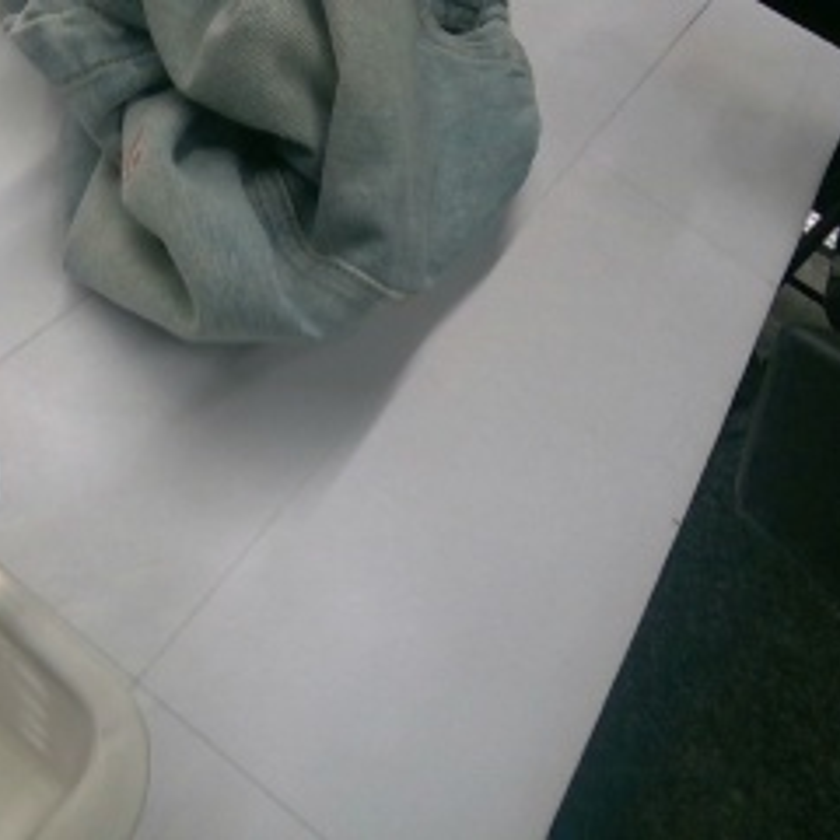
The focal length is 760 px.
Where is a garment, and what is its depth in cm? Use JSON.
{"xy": [295, 159], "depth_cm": 20.4}
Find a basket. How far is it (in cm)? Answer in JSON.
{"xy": [82, 726], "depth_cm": 11.4}
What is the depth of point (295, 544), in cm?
21.8
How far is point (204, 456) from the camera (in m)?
0.225
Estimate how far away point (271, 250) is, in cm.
20.1
